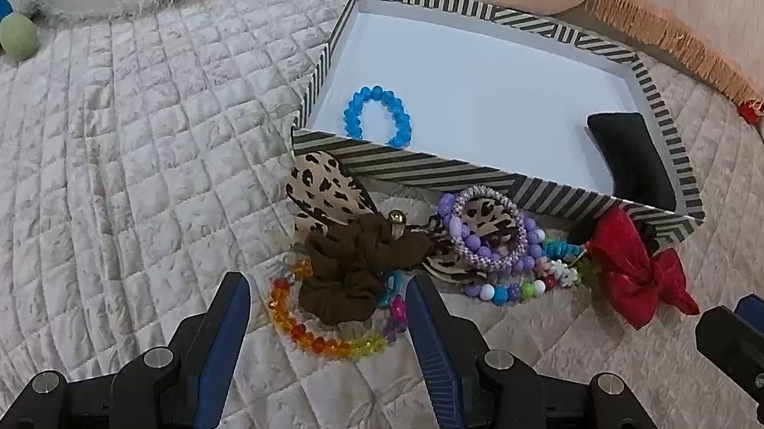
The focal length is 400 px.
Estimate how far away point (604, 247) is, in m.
0.194
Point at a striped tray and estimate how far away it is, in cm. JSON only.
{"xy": [418, 169], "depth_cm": 24.4}
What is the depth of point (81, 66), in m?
0.362
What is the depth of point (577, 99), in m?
0.320
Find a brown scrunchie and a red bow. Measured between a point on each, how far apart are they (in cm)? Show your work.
Brown scrunchie: at (354, 259), depth ≈ 19.7 cm
Red bow: at (635, 279), depth ≈ 18.8 cm
Gap in the image plane ≈ 18.1 cm
Depth gap = 19.7 − 18.8 = 0.9 cm
Straight-line distance = √(gap in the image plane² + depth gap²) = √(18.1² + 0.9²) = 18.1 cm
